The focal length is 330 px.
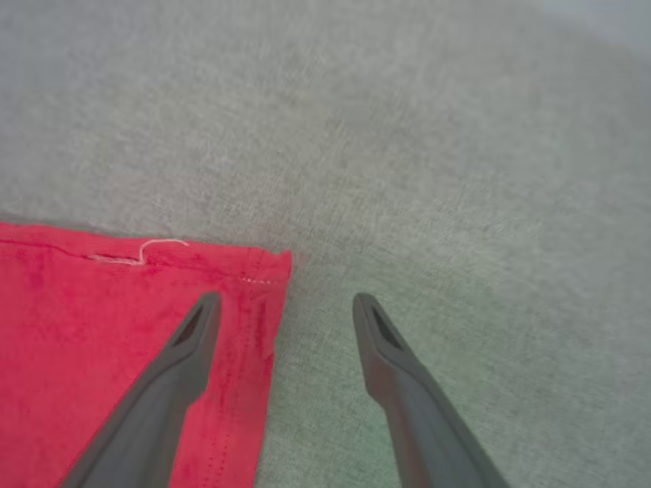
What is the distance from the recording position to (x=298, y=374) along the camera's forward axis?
133 mm

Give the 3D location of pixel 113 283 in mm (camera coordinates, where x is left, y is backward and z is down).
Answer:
(83, -122, 16)

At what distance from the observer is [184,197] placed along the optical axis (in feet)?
0.456

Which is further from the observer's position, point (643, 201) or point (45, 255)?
point (643, 201)

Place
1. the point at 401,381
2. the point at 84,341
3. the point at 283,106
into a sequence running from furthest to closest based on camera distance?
the point at 283,106, the point at 84,341, the point at 401,381

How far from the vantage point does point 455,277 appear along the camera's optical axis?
151 millimetres

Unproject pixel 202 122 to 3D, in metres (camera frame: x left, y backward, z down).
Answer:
(0.056, -0.148, -0.056)

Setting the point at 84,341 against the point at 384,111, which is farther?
the point at 384,111

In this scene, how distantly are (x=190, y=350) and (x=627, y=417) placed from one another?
0.180 m

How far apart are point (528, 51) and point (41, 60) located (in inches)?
9.88

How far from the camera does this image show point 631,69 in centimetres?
19.9

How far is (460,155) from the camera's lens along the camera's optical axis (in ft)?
0.541

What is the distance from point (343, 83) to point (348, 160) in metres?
0.042

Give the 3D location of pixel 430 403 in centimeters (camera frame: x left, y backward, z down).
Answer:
(-2.3, -7.7, 3.5)

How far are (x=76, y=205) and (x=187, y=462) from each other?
0.115m

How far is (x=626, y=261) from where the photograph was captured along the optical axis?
6.57 inches

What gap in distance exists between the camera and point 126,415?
2.30 inches

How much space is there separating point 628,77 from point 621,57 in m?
0.013

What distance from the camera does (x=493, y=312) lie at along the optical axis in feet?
0.492

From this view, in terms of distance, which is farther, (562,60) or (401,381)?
(562,60)

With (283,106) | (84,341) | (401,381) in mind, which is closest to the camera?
(401,381)

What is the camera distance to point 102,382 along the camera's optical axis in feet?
0.380

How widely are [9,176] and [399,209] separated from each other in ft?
0.573
